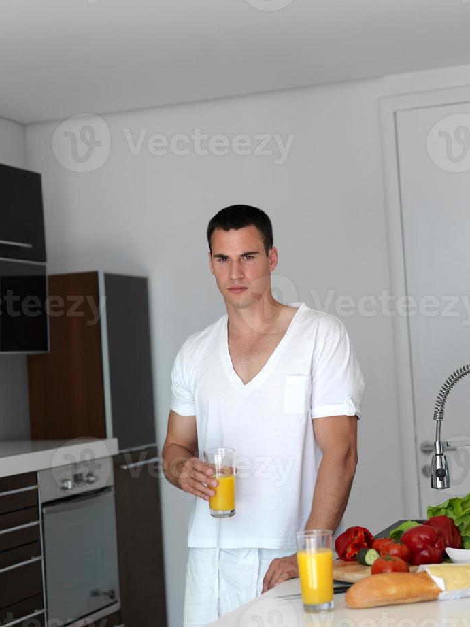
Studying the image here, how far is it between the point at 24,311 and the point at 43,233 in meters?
0.36

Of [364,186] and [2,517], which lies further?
[364,186]

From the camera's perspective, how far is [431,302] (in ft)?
12.6

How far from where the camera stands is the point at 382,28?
3277 mm

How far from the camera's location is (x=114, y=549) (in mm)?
3775

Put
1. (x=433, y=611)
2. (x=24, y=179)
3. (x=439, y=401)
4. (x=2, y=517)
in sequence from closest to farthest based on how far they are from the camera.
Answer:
1. (x=433, y=611)
2. (x=439, y=401)
3. (x=2, y=517)
4. (x=24, y=179)

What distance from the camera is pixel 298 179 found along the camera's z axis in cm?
401

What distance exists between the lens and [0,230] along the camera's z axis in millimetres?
3584

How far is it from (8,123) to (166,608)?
8.00 ft

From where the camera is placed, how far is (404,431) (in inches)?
151

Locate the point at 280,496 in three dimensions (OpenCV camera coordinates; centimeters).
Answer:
(11, 45, 221)

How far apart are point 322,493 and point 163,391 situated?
2163 mm

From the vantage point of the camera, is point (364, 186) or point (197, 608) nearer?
point (197, 608)

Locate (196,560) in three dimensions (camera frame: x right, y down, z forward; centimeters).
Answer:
(-10, 62, 224)

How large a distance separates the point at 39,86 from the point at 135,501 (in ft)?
6.06

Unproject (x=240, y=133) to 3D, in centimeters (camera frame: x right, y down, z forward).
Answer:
(2, -82, 410)

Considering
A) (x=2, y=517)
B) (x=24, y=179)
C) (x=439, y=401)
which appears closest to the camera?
(x=439, y=401)

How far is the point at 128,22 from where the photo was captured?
3.06 m

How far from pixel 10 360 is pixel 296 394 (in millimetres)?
2300

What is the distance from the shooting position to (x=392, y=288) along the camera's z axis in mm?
3870

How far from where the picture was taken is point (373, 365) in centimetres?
387

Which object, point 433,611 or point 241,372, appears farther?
point 241,372

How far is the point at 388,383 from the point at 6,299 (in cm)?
164
